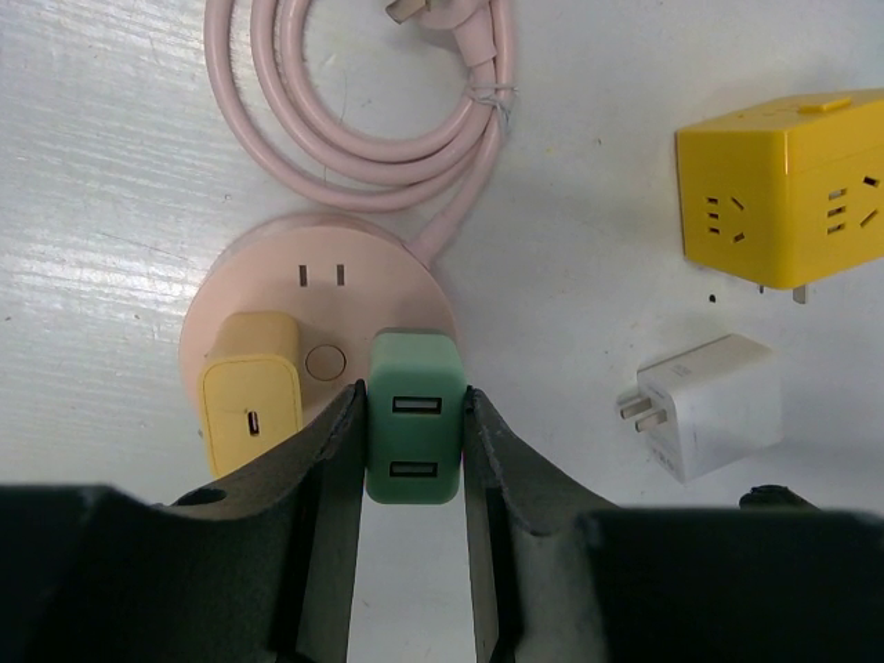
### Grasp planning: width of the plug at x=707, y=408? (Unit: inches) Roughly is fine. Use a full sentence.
In reality, the plug at x=707, y=408 is 3 inches wide.

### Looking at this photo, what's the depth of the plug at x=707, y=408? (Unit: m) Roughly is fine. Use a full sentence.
The plug at x=707, y=408 sits 0.24 meters from the camera.

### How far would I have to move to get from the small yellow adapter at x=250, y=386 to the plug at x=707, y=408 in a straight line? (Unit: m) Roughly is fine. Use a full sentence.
The 3D distance between the small yellow adapter at x=250, y=386 and the plug at x=707, y=408 comes to 0.20 meters.

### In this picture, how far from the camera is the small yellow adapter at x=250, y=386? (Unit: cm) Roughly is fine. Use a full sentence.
Seen from the camera, the small yellow adapter at x=250, y=386 lies at a depth of 15 centimeters.

